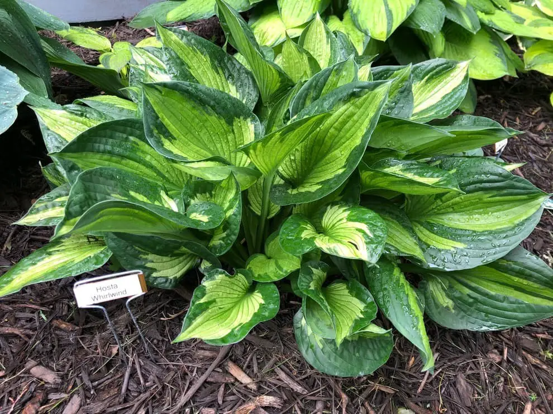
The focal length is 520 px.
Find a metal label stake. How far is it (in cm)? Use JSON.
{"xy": [110, 293], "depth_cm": 61.7}
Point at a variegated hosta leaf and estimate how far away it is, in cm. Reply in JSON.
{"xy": [475, 215], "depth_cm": 68.8}
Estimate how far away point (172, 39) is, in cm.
69.7
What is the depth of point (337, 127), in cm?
60.0
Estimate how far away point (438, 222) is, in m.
0.704
